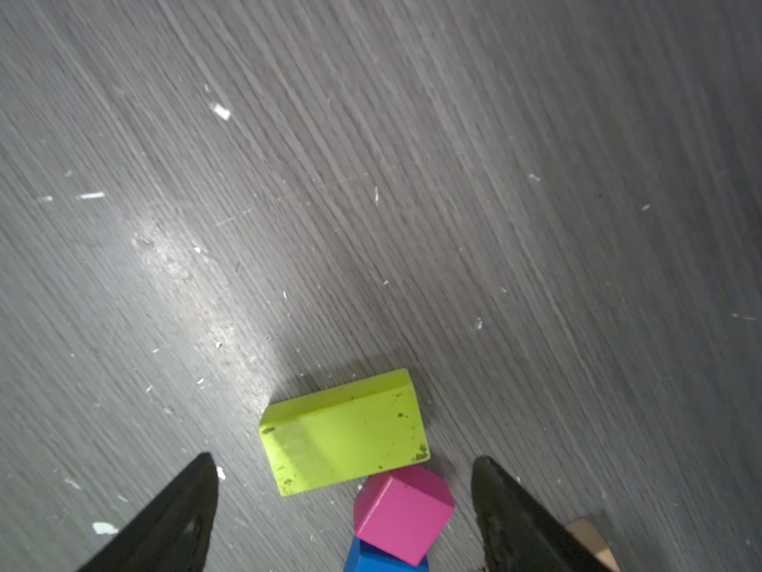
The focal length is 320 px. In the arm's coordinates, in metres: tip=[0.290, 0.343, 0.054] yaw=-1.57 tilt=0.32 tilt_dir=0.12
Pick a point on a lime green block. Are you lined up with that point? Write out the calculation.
Lime green block: pixel (343, 434)
Going straight down, the gripper lands at: (347, 426)
Offset right in the picture ~ -0.002 m
Offset up in the picture ~ -0.003 m
Picture right, in the arm's axes = (cos(yaw), sin(yaw)) = (cos(-1.57), sin(-1.57)) = (0.001, -1.000)
Picture up, in the arm's axes = (-sin(yaw), cos(yaw)) = (1.000, 0.001)
Move = offset right * picture right + offset up * picture up = -0.002 * (0.001, -1.000) + (-0.003) * (1.000, 0.001) = (-0.003, 0.002) m
Goal = tip + move = (0.290, 0.343) + (-0.003, 0.002) = (0.287, 0.345) m
Distance to move = sqrt((-0.003)**2 + 0.002**2) = 0.004 m
Lined up (within 0.02 m)? 0.004 < 0.02, so yes
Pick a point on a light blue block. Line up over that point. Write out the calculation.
Light blue block: pixel (365, 553)
Going straight down, the gripper lands at: (347, 426)
Offset right in the picture ~ 0.007 m
Offset up in the picture ~ -0.054 m
Picture right, in the arm's axes = (cos(yaw), sin(yaw)) = (cos(-1.57), sin(-1.57)) = (0.001, -1.000)
Picture up, in the arm's axes = (-sin(yaw), cos(yaw)) = (1.000, 0.001)
Move = offset right * picture right + offset up * picture up = 0.007 * (0.001, -1.000) + (-0.054) * (1.000, 0.001) = (-0.054, -0.007) m
Goal = tip + move = (0.290, 0.343) + (-0.054, -0.007) = (0.236, 0.336) m
Distance to move = sqrt((-0.054)**2 + (-0.007)**2) = 0.054 m
Lined up before the move (within 0.02 m)? 0.054 >= 0.02, so no
